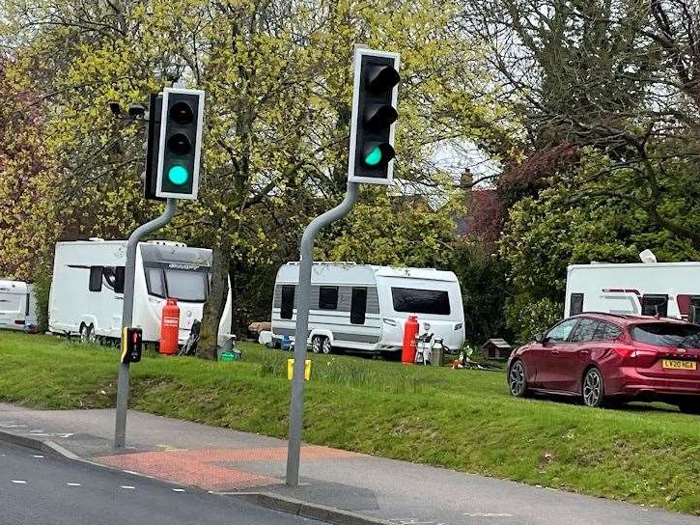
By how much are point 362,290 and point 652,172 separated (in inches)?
442

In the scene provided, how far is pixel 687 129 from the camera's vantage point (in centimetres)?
2962

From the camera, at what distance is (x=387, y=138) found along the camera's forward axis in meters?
12.5

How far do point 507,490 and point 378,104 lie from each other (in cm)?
438

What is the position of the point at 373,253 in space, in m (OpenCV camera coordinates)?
(0.49, -0.19, 27.69)

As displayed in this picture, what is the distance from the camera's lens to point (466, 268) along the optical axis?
4420 cm

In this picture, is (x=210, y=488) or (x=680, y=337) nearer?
(x=210, y=488)

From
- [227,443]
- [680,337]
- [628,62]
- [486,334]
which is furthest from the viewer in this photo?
[486,334]

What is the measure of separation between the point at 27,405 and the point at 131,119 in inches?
268

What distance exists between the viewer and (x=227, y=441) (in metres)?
17.7

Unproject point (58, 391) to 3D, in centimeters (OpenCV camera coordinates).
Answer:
(-496, 220, 2234)

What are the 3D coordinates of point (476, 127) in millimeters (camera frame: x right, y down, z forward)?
(2704, -2877, 27831)

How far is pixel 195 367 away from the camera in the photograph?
2341cm

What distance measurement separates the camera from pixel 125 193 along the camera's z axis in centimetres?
2612

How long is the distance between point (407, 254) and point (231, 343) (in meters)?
9.54

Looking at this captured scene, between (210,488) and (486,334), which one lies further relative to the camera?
(486,334)

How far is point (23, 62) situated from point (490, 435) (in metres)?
16.5

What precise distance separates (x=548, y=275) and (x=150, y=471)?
24.0m

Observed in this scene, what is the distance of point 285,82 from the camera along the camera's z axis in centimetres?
2661

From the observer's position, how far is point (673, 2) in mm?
32026

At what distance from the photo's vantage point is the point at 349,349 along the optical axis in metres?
41.1

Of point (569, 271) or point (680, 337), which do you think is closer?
point (680, 337)

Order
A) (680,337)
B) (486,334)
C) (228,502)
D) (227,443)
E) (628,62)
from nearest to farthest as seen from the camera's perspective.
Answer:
(228,502)
(227,443)
(680,337)
(628,62)
(486,334)
